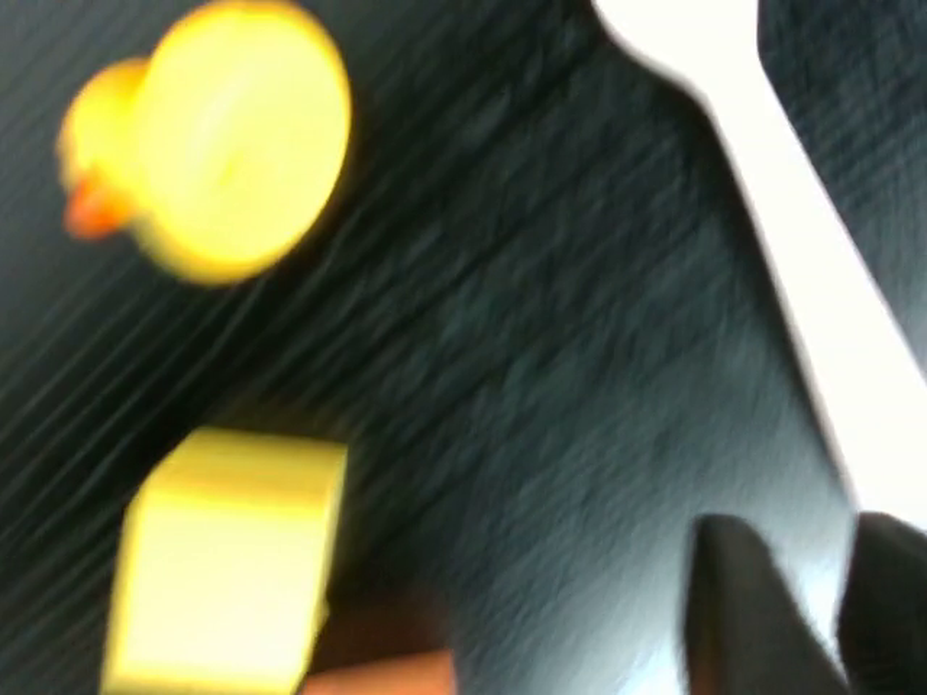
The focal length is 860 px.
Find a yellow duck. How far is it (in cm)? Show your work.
Position in the image: (219, 138)
Endpoints: (88, 82), (340, 182)
Span in the image = √((340 − 88)² + (182 − 82)²) = 271 px
Actual span ≈ 5.5 cm
Depth = focal length × actual span ÷ span in the image = 860 × 5.5 ÷ 271 = 17.5 cm
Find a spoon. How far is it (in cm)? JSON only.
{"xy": [811, 290], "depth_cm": 18.9}
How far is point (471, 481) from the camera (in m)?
0.195
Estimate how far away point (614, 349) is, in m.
0.191
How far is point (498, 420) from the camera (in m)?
0.192
